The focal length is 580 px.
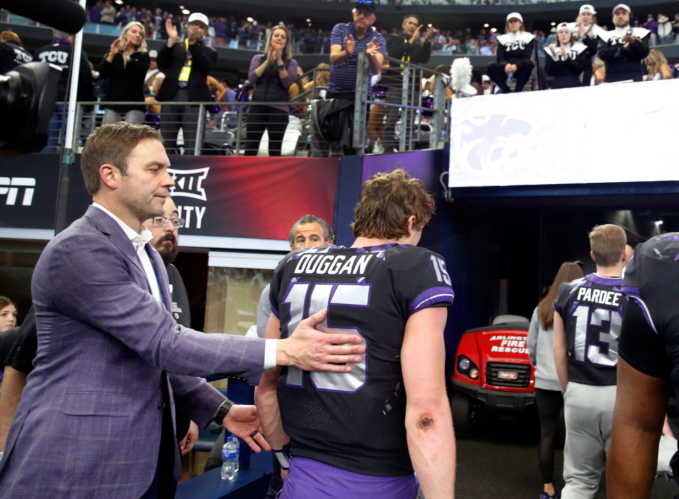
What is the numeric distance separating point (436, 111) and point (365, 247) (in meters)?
7.05

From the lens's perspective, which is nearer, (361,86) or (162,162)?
(162,162)

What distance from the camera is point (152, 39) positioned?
1084 inches

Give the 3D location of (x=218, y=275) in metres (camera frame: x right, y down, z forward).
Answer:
(-1.96, 0.41, 9.30)

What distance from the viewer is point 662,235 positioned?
1.69 m

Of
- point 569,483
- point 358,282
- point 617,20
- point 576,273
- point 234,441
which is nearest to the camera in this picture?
point 358,282

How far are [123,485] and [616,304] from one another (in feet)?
11.1

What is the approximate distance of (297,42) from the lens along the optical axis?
3033 cm

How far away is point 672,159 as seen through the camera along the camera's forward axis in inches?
275

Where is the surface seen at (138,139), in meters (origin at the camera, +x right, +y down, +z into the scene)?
(-0.73, -0.40, 2.10)

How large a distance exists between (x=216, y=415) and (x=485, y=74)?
32.9 feet

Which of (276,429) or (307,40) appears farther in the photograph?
(307,40)

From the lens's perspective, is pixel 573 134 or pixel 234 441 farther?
pixel 573 134

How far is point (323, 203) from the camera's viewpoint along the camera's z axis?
856 centimetres

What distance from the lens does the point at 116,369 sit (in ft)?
6.16

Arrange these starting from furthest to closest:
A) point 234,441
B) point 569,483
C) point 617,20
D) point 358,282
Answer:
point 617,20, point 569,483, point 234,441, point 358,282

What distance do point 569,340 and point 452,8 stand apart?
1233 inches

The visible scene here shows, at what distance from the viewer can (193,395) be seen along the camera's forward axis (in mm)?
2357

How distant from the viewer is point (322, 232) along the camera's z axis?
441 centimetres

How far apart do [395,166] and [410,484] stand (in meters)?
6.84

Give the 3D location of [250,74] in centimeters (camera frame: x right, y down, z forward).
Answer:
(-145, -284, 935)

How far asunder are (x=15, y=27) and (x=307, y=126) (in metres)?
23.2

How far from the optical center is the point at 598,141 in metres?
7.31
